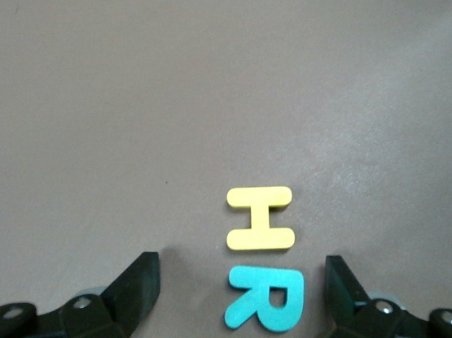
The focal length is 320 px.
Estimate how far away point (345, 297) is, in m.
0.12
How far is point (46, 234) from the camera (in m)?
0.15
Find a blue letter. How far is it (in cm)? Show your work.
Location: (256, 279)
Edges: (240, 297), (303, 302)
Apparent size = sqrt((303 - 240)^2 + (302 - 297)^2) = 63 px
Actual size ≈ 2.8 cm
Depth = focal length * actual size / apparent size = 320 * 2.8 / 63 = 14.2 cm
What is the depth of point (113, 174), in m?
0.17
